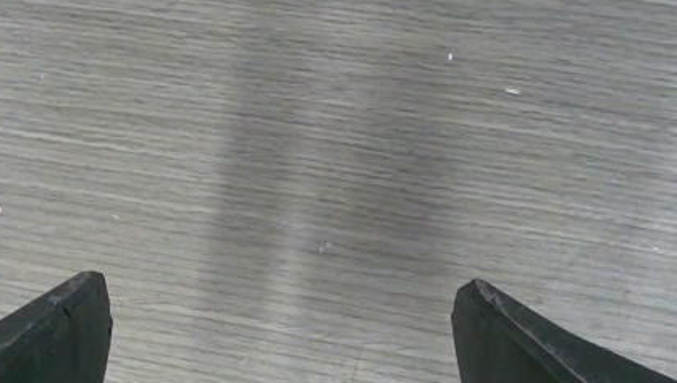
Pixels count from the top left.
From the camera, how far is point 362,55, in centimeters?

About 22.3 cm.

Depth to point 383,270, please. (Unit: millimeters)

About 227 mm.

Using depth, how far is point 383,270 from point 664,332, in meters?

About 0.087 m.

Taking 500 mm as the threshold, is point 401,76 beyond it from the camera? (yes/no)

No.

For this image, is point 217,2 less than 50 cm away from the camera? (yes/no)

Yes.

